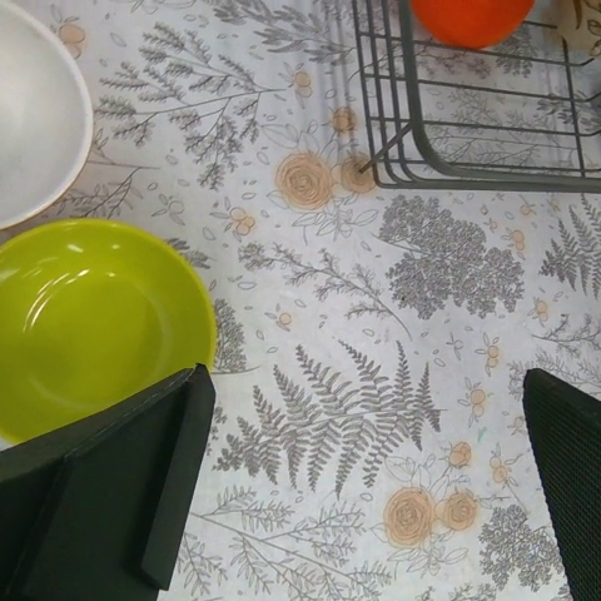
[request] Seen from the wrist camera, is moving the bowl @ [83, 318] toward the dish rack @ [522, 115] a move to the right or to the left?
A: right
B: left
[reply] A
[request] When the dish rack @ [522, 115] is the comparison point, does the bowl @ [83, 318] sit farther from the camera or closer to it?
A: closer
B: farther
[reply] A
[request] Is the dish rack @ [522, 115] located up or down from the bowl @ [83, 318], as seen in the picture?
A: down
B: up
[reply] B
